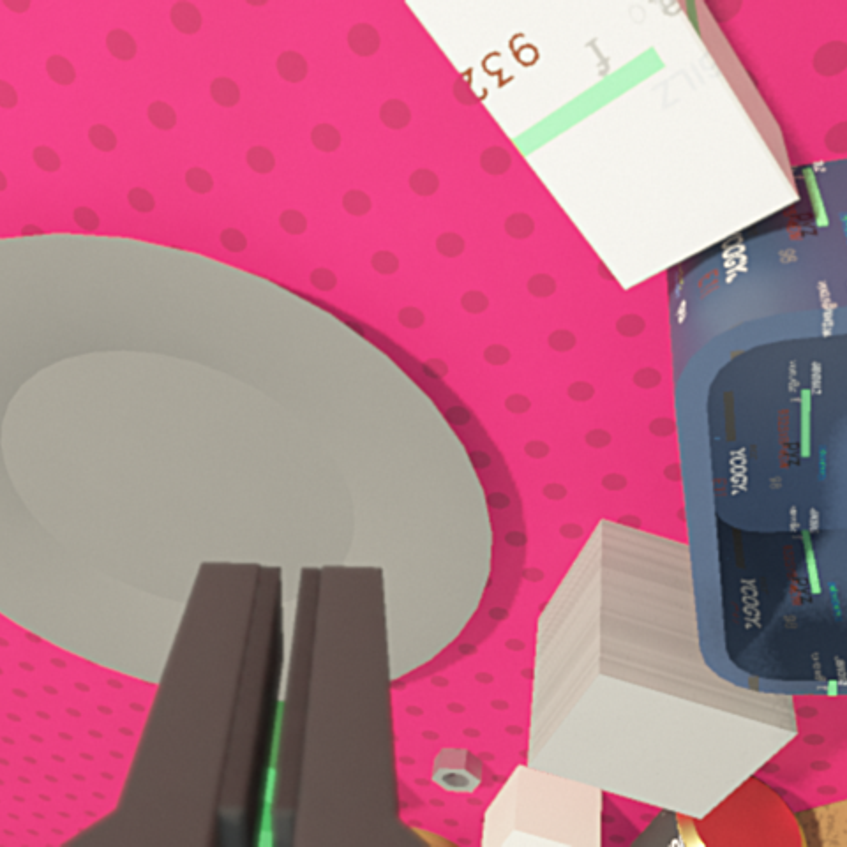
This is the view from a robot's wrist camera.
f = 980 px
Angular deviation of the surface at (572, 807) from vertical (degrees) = 0°
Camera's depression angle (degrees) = 47°
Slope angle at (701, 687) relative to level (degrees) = 90°
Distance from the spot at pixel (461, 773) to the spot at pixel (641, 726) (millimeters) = 158mm
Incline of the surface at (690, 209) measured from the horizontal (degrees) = 0°
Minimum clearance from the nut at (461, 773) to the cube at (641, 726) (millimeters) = 103mm
